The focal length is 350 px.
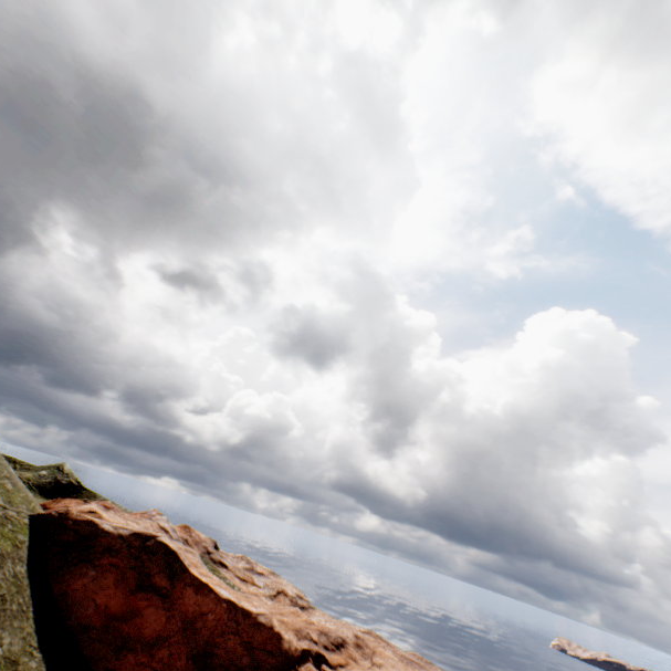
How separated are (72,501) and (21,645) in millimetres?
13965

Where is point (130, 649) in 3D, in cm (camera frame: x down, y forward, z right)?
(2182, 2459, -1416)

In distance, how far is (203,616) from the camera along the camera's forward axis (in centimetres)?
2712

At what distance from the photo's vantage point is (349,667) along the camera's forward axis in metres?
34.8

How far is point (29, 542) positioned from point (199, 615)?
13405mm

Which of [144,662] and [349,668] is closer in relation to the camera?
[144,662]

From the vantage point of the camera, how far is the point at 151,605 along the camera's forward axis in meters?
26.4

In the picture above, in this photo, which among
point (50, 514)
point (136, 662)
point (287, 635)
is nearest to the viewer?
point (136, 662)

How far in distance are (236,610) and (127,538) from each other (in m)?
10.5

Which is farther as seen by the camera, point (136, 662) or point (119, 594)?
point (119, 594)

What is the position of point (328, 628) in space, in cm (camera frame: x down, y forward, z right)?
(3216, 3860, -71)

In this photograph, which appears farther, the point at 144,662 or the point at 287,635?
the point at 287,635

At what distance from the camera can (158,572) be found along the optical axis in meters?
27.8

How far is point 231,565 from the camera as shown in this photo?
152 feet

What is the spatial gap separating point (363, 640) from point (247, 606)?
19.5 metres

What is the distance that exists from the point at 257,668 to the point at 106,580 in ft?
45.7

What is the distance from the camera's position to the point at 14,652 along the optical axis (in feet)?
65.6

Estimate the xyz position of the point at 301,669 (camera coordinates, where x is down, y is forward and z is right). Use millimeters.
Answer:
(29315, 30905, -2989)

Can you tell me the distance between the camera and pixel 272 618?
31357 mm

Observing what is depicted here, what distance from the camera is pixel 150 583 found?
2737 centimetres

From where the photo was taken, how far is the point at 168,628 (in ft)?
84.1

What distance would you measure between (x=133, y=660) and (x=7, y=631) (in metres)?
8.19

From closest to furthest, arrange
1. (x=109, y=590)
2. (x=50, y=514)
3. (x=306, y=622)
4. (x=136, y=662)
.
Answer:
1. (x=136, y=662)
2. (x=109, y=590)
3. (x=50, y=514)
4. (x=306, y=622)
